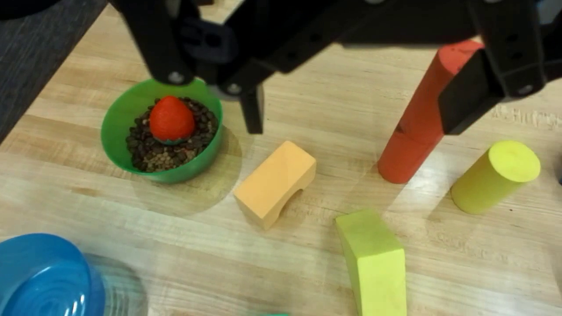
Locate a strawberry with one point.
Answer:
(171, 118)

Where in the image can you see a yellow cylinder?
[491, 180]

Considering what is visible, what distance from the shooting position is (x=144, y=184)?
1.122 ft

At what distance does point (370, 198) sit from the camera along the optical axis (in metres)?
0.33
